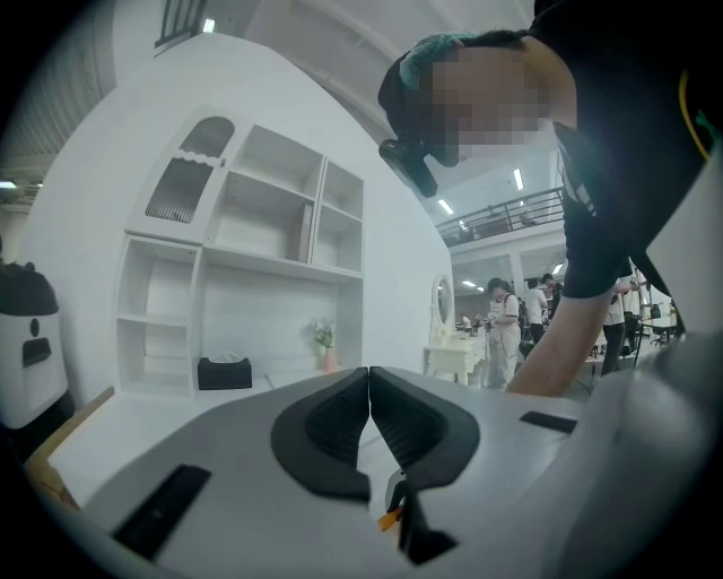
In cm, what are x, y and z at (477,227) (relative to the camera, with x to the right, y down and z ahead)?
(292.3, -155.2, 378.8)

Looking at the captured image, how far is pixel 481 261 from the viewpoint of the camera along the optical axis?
3.630m

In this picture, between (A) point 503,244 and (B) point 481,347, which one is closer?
(B) point 481,347

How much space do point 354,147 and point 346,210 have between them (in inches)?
31.22

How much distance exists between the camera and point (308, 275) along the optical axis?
31.60 inches

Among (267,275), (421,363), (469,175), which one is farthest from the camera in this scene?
(469,175)

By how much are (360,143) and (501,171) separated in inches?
174.60

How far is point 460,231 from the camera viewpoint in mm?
4152

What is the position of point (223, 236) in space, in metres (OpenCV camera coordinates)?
(-0.644, -0.235, 0.635)

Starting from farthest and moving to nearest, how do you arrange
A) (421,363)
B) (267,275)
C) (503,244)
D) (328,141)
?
(503,244)
(421,363)
(328,141)
(267,275)

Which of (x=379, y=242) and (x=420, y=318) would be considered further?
(x=420, y=318)

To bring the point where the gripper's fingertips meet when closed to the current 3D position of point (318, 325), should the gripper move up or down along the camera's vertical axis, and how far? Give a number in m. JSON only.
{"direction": "down", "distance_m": 0.128}

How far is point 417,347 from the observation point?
1.548 metres

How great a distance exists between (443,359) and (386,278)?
0.944 metres

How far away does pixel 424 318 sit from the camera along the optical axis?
168.9 cm

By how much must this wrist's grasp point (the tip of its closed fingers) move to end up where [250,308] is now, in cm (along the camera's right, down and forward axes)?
(-53.3, 4.0, 59.2)

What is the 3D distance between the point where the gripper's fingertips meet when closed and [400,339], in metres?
1.351

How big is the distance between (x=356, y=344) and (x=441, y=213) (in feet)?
16.683

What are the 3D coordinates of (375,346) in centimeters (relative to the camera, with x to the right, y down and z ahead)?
(8.4, 41.3, 116.3)

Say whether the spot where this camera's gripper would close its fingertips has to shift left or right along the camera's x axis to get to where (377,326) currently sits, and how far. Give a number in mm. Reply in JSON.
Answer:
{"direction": "right", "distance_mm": 94}

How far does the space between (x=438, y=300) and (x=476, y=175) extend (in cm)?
438.4

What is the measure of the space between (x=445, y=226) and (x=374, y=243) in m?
4.165

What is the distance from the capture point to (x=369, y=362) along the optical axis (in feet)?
3.658

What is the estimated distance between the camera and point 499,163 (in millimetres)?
3135

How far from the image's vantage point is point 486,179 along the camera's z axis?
3.540m

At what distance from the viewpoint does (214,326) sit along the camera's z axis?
586mm
